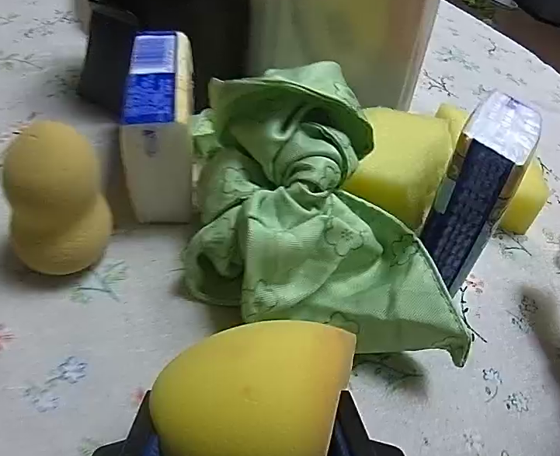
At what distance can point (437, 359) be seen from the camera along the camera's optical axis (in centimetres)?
17.3

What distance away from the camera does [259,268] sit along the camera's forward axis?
5.76 inches

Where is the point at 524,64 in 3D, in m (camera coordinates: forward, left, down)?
(0.413, -0.243, -0.167)

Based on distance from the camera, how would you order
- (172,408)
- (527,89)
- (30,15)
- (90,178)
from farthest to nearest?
(527,89) → (30,15) → (90,178) → (172,408)

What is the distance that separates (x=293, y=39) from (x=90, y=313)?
166 millimetres

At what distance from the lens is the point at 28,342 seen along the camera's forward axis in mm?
146

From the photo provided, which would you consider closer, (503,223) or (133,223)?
(133,223)

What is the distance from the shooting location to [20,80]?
248 mm

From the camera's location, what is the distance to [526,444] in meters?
0.153

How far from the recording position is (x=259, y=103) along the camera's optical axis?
6.23 inches

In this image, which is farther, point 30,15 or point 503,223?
point 30,15

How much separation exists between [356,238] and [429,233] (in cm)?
3.8

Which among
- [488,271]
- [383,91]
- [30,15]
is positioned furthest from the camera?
[30,15]

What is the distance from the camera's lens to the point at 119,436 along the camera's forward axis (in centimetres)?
13.2

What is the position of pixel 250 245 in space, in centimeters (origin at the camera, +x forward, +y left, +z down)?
(14.2, 0.9, 0.5)

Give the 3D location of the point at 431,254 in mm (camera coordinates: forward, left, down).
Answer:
(182, -60, 9)

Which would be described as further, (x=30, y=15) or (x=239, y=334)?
(x=30, y=15)

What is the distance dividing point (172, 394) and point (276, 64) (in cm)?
19.5

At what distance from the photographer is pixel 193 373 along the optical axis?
99mm

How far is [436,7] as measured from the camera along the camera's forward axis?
0.233m

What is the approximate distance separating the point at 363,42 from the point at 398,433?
0.614ft

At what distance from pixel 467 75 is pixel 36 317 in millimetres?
348

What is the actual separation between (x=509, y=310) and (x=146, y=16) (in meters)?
0.213
